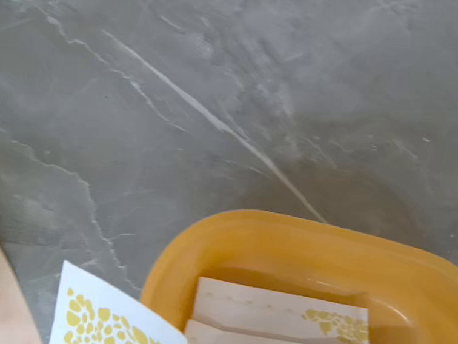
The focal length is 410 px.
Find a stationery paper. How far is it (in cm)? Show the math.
Location: (245, 309)
Edges: (195, 300), (368, 333)
Apparent size = sqrt((368 - 195)**2 + (333 - 300)**2) = 176 px
Actual size ~ 9.8 cm
Distance from the camera = focal length * actual size / apparent size = 410 * 9.8 / 176 = 22.8 cm
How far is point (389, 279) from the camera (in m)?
0.209
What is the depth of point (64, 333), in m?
0.113
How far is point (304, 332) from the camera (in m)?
0.229
